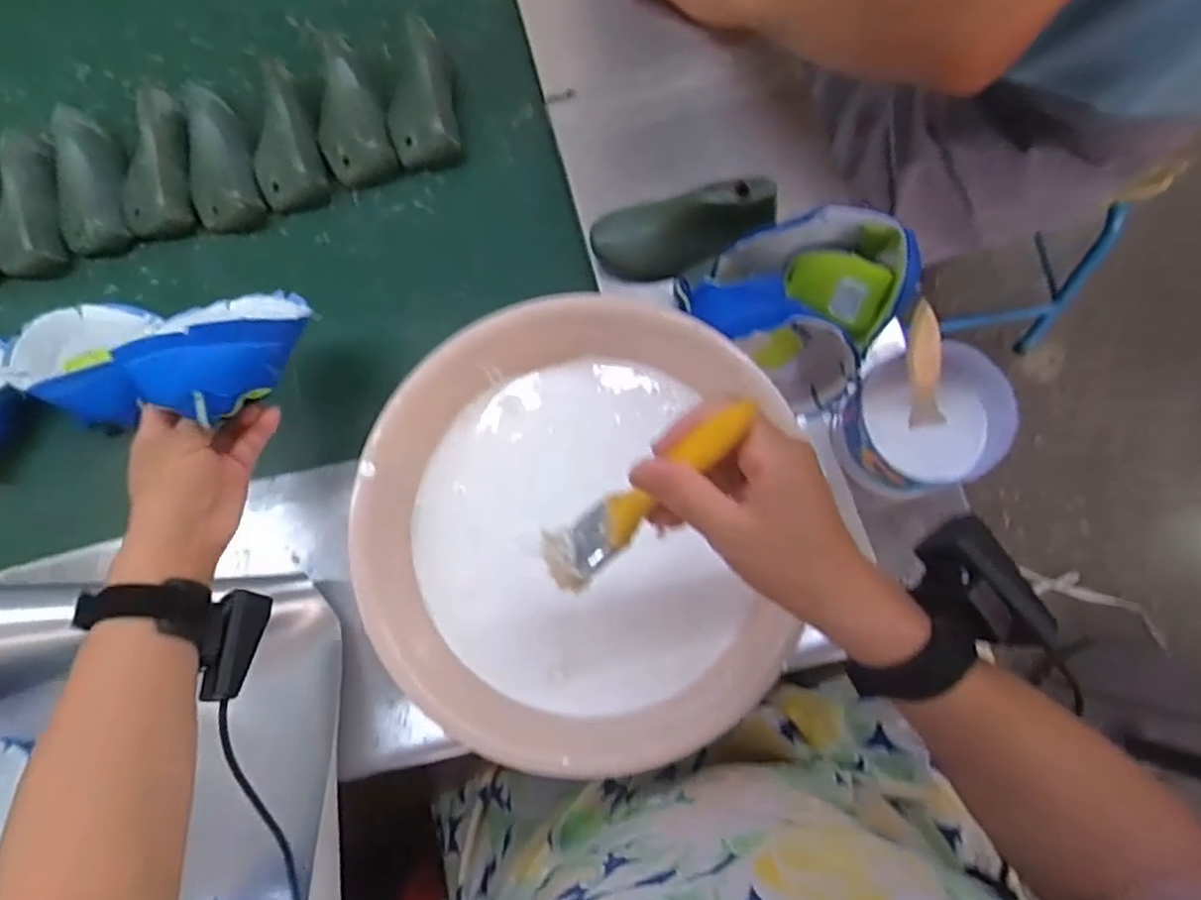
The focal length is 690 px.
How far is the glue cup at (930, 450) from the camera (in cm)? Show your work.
Endpoints: (832, 422), (1019, 422)
Actual size ≈ 14.3 cm
Size in pixels = 1019 - 832 = 187 px
Depth = focal length × actual size / size in pixels = 690 × 14.3 / 187 = 52.8 cm
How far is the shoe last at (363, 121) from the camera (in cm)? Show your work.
Endpoints: (324, 34), (369, 186)
Actual size ≈ 15.6 cm
Size in pixels = √((369 - 324)² + (186 - 34)²) = 159 px
Depth = focal length × actual size / size in pixels = 690 × 15.6 / 159 = 67.7 cm
